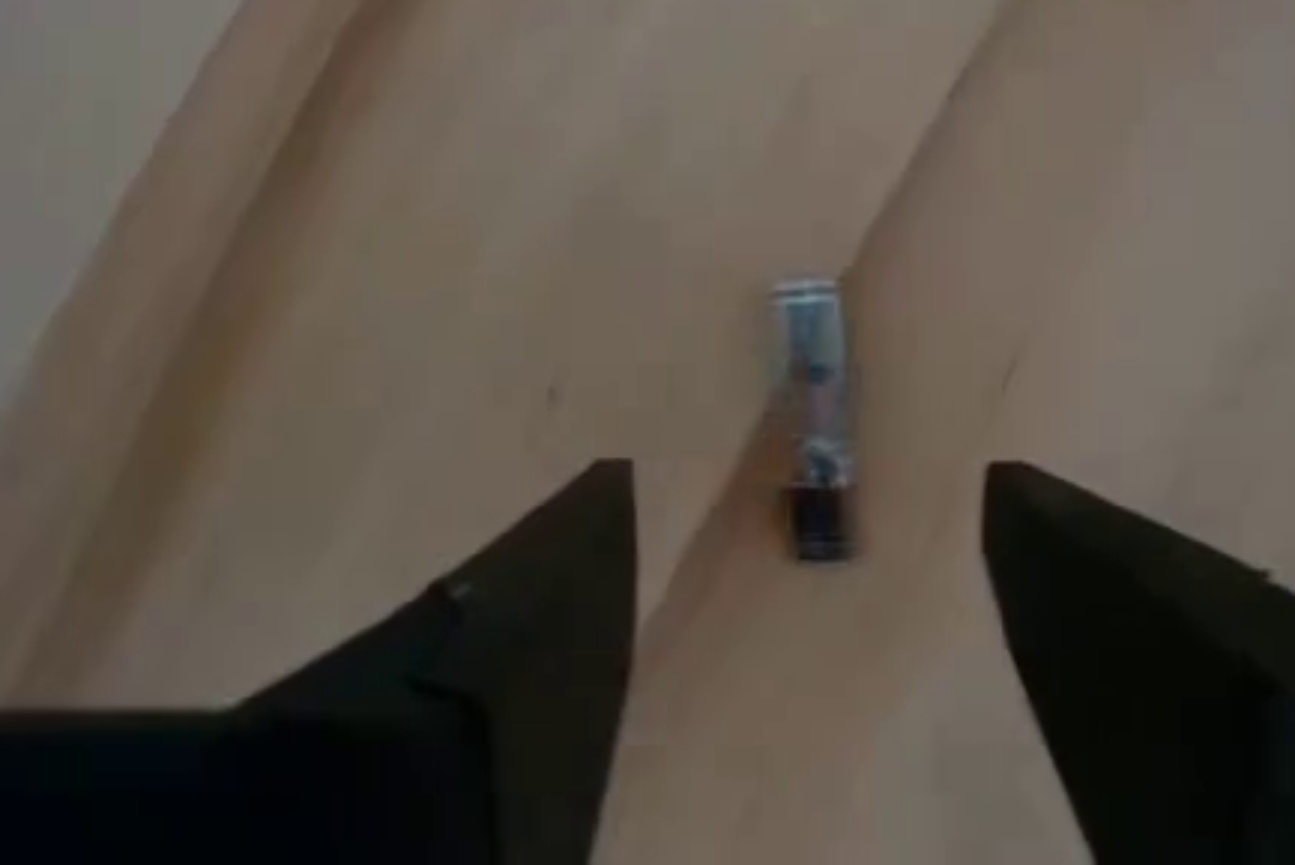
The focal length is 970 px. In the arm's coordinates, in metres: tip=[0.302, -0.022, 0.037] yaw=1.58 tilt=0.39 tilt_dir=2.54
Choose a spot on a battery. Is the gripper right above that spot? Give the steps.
Battery: pixel (811, 423)
Where the gripper would land: (727, 450)
Offset right in the picture ≈ 0.014 m
Offset up in the picture ≈ 0.004 m
Picture right, in the arm's axes = (cos(yaw), sin(yaw)) = (cos(1.58), sin(1.58)) = (-0.009, 1.000)
Picture up, in the arm's axes = (-sin(yaw), cos(yaw)) = (-1.000, -0.009)
Move = offset right × picture right + offset up × picture up = 0.014 × (-0.009, 1.000) + 0.004 × (-1.000, -0.009) = (-0.004, 0.014) m
Goal = tip + move = (0.302, -0.022) + (-0.004, 0.014) = (0.298, -0.008) m
Length of the move = √((-0.004)² + 0.014²) = 0.015 m
Lined up (within 0.02 m)? 0.015 < 0.02, so yes
